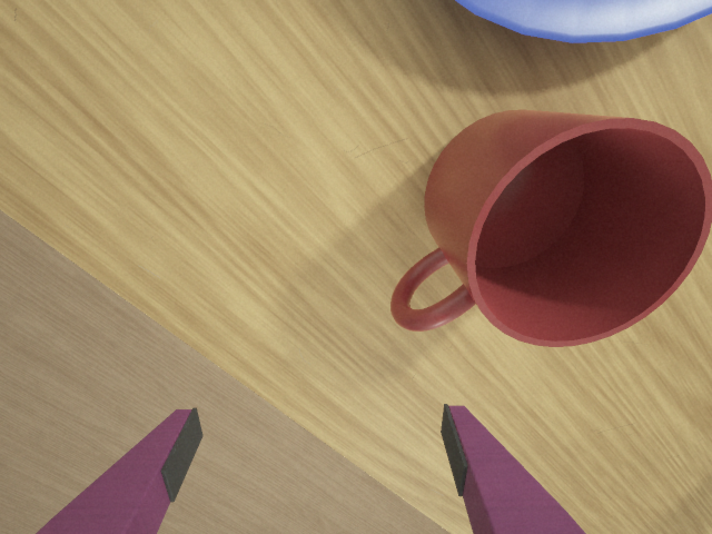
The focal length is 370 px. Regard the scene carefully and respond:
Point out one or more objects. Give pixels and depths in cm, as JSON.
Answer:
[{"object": "mug", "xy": [561, 225], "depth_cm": 20.6}]

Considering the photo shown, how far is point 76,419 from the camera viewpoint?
1389 millimetres

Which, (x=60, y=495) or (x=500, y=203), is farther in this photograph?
(x=60, y=495)

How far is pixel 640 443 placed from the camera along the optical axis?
29.1 cm

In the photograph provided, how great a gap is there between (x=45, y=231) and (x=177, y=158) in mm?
87

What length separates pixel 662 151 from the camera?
0.431ft

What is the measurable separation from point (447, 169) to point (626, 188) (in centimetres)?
8.0

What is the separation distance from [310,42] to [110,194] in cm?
12.8

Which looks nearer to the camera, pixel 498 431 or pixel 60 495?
pixel 498 431

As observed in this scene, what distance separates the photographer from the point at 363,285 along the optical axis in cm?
22.2

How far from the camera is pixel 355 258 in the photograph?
21.4 cm

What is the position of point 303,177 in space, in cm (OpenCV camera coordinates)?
(-2.8, -4.7, 19.4)

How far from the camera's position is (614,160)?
165mm

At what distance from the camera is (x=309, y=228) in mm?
206

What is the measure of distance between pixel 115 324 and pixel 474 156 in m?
1.383

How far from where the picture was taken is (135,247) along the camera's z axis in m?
0.206

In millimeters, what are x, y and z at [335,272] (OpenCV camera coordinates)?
(-12, 3, 217)

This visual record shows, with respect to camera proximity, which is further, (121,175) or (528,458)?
(528,458)
